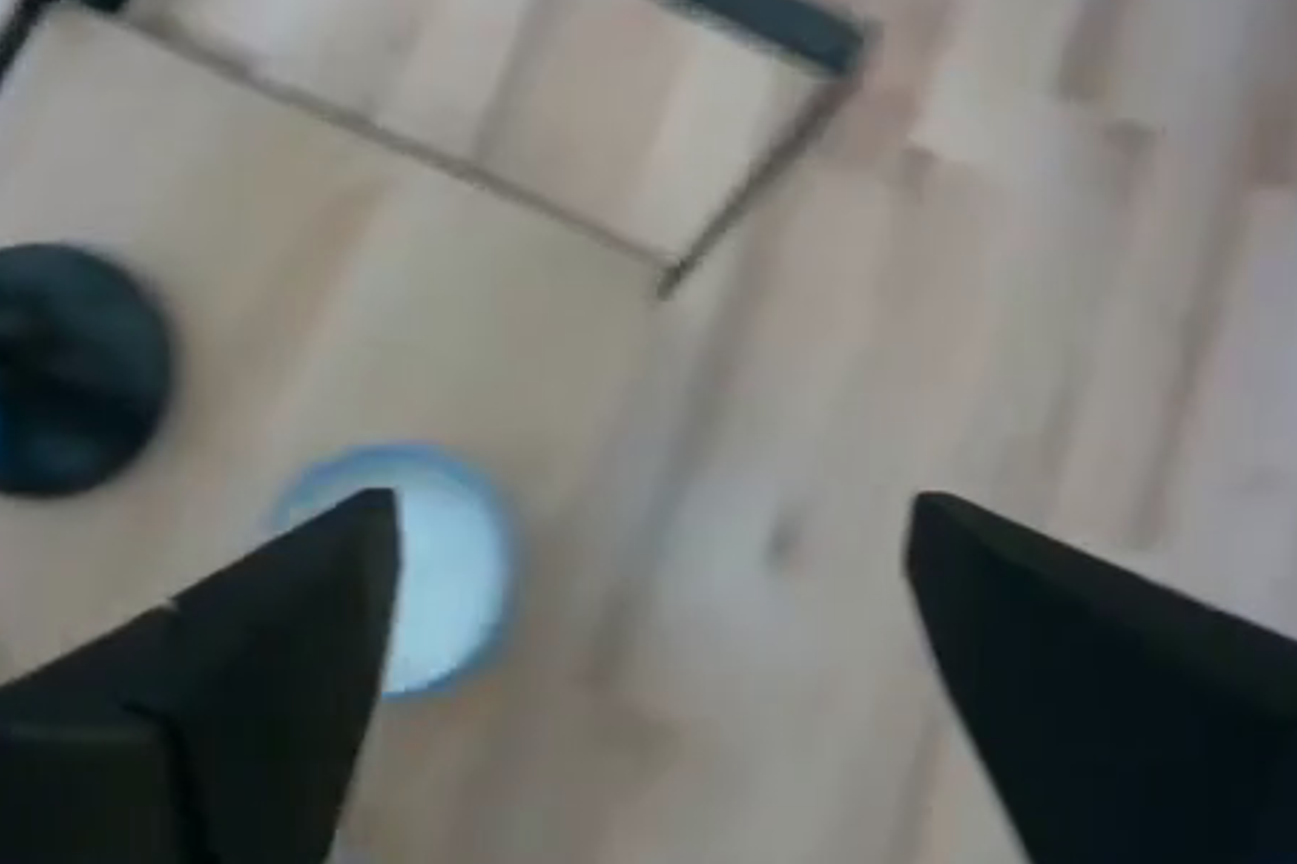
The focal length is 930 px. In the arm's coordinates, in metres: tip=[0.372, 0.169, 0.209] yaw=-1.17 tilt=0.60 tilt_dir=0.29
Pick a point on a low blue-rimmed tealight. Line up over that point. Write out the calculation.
Low blue-rimmed tealight: at (454, 515)
Going straight down, the gripper lands at: (569, 573)
Gap right in the image ≈ -0.031 m
Gap up in the image ≈ 0.012 m
Image right, in the arm's axes = (cos(yaw), sin(yaw)) = (cos(-1.17), sin(-1.17)) = (0.390, -0.921)
Image up, in the arm's axes = (-sin(yaw), cos(yaw)) = (0.921, 0.390)
Move = gap right × image right + gap up × image up = -0.031 × (0.390, -0.921) + 0.012 × (0.921, 0.390) = (-0.001, 0.033) m
New position = tip + move = (0.372, 0.169) + (-0.001, 0.033) = (0.371, 0.202) m
Distance to move = √((-0.001)² + 0.033²) = 0.033 m
Lined up before moving (within 0.02 m)? 0.033 ≥ 0.02, so no
